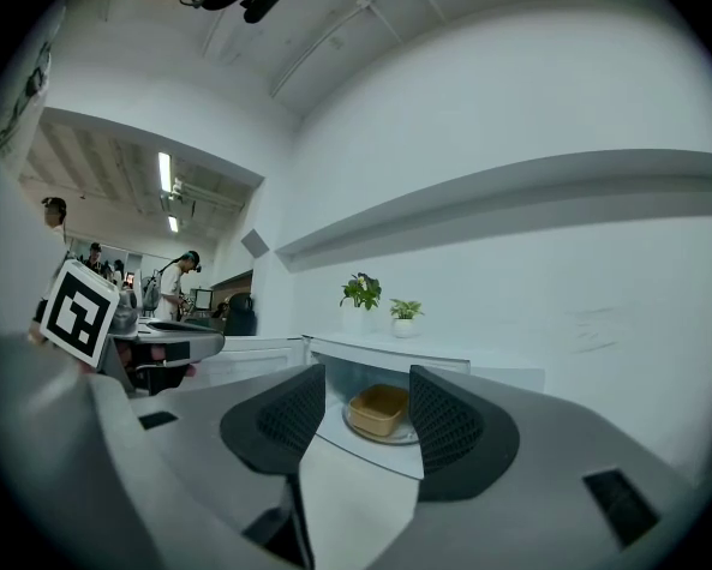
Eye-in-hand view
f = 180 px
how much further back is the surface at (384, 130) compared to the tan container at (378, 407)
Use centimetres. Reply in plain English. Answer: Estimated 26.6cm.
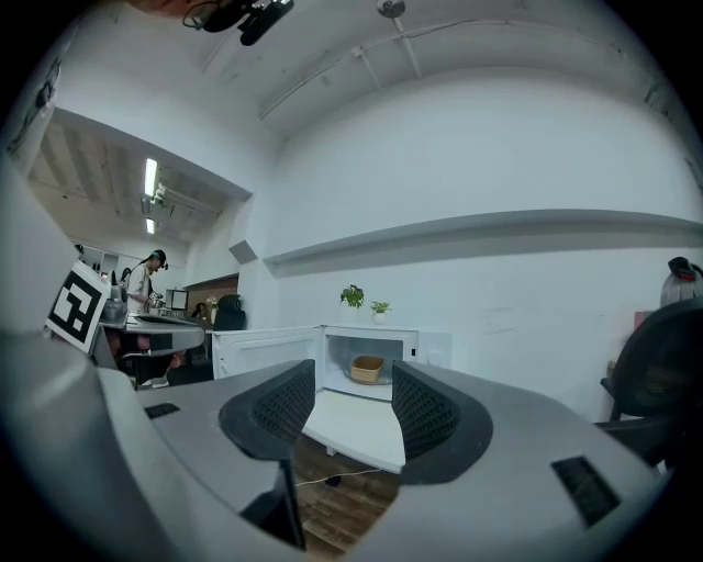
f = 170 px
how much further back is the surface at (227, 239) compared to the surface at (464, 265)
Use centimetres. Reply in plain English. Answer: Estimated 137.0cm.
